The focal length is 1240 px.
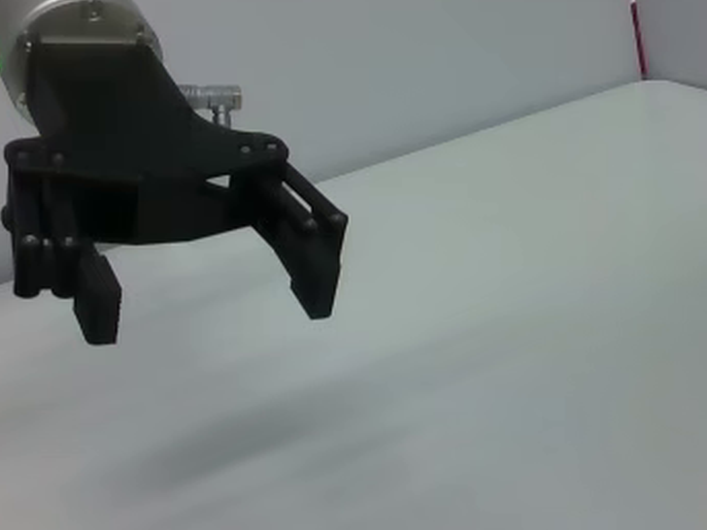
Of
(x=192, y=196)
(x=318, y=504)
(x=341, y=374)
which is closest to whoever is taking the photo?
(x=192, y=196)

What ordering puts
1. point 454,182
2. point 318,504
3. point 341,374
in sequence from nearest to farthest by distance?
point 318,504 < point 341,374 < point 454,182

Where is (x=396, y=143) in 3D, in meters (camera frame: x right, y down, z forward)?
(0.032, -0.092, 0.937)

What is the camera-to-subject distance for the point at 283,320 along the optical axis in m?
0.699

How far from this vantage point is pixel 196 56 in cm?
86.4

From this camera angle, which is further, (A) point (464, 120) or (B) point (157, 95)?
(A) point (464, 120)

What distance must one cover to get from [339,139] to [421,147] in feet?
0.219

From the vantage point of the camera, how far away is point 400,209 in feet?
2.719

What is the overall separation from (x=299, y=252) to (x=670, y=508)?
166 millimetres

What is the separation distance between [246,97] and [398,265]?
216 millimetres

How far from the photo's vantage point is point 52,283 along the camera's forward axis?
39.0 cm

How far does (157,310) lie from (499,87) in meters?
0.339

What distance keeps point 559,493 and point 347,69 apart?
0.491m

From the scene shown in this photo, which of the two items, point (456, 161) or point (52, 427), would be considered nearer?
point (52, 427)

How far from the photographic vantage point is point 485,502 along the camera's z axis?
48.4 cm

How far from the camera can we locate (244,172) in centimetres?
41.9

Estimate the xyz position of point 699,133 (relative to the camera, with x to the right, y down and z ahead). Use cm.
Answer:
(23.5, -9.0, 83.2)

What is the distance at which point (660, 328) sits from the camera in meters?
0.581

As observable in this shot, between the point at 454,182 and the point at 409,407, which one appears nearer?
the point at 409,407

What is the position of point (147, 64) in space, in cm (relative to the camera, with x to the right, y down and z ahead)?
(-7.1, -6.9, 43.9)

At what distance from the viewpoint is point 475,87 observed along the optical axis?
3.090 ft

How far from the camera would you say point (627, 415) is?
0.517 metres

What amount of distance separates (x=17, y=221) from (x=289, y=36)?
0.510 metres
